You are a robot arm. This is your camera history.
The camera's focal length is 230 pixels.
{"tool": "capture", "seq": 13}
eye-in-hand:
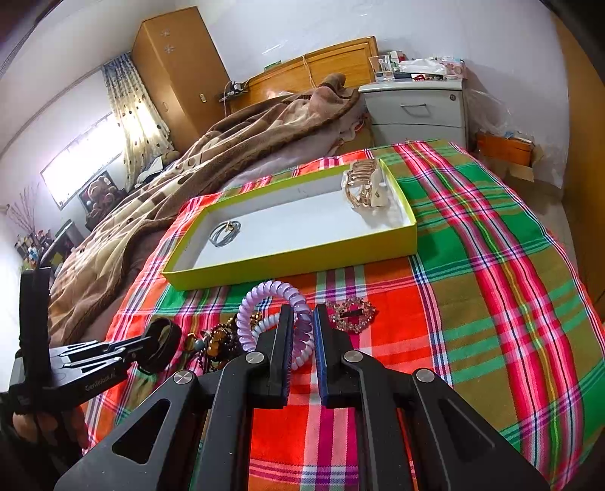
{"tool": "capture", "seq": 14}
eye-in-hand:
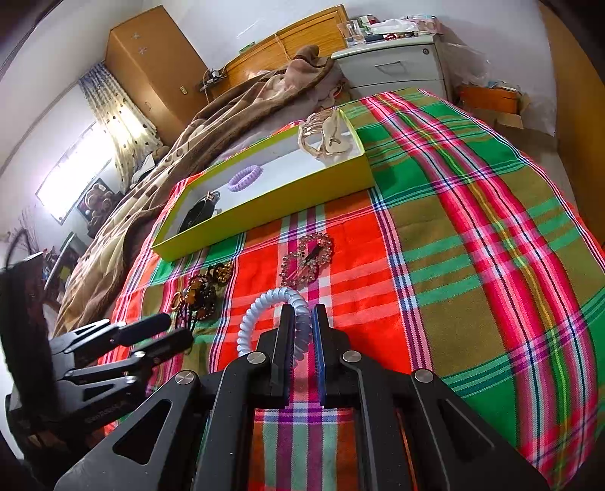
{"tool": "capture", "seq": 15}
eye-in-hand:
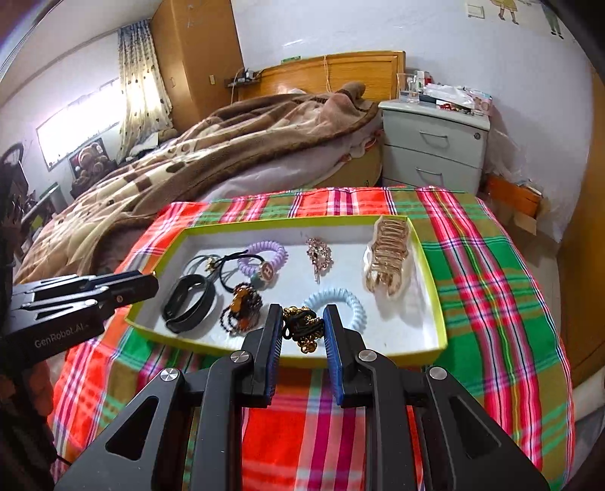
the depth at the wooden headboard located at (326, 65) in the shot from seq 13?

102.1cm.

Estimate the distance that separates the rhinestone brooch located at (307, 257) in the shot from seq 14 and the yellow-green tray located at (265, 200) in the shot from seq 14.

6.8cm.

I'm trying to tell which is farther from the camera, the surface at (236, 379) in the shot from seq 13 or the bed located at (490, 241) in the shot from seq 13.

The bed located at (490, 241) in the shot from seq 13.

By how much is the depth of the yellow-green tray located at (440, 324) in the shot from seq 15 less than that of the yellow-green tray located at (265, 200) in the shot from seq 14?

6.9cm.

